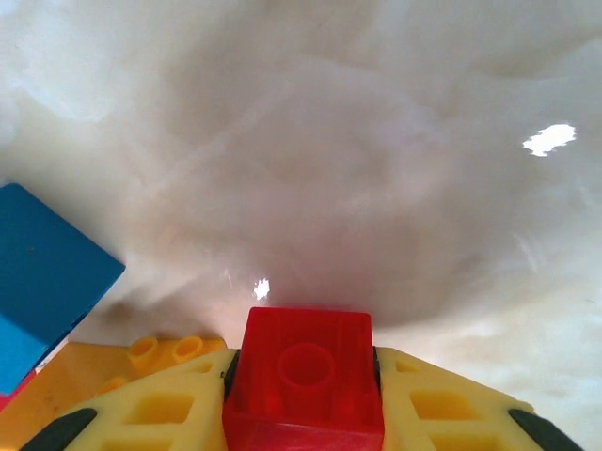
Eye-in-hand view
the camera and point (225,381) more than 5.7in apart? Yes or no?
no
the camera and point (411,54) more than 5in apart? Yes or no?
no
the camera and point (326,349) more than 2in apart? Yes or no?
yes
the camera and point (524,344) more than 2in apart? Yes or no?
yes
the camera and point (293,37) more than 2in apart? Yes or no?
yes
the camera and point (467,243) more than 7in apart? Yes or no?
no
